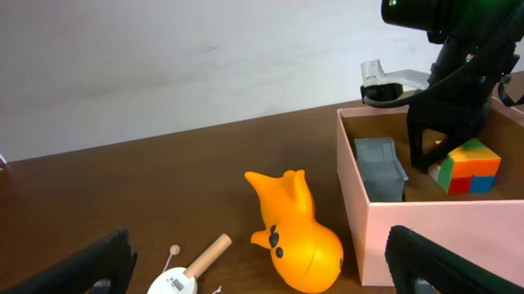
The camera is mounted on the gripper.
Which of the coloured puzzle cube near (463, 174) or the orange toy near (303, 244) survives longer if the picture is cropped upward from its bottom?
the coloured puzzle cube
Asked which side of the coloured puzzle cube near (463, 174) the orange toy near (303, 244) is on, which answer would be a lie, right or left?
right
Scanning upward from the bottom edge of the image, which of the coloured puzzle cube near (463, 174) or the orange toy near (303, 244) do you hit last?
the coloured puzzle cube
